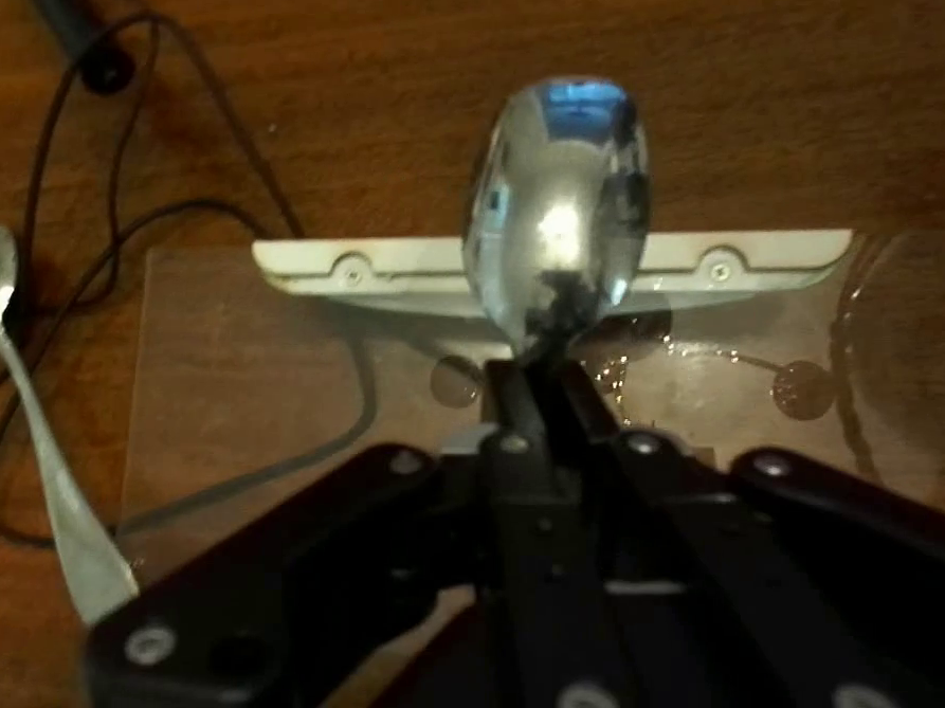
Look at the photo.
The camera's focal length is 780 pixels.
<question>Am I right that the silver spoon is wider than 2 cm?</question>
<answer>Yes</answer>
<question>From the camera's point of view, which is nearer: the white handle or the silver spoon?</question>
<answer>silver spoon</answer>
<question>Okay, and how long is the silver spoon? Answer in cm.</question>
<answer>5.8</answer>
